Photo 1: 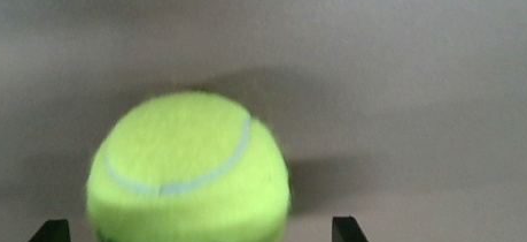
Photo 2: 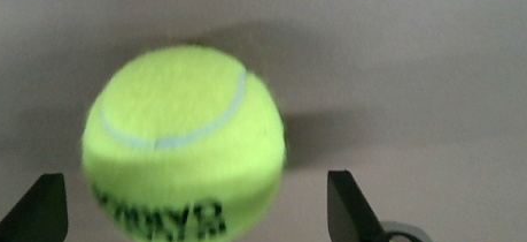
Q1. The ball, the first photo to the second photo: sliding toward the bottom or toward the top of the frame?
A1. Toward the top

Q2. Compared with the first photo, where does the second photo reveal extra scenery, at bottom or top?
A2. Bottom

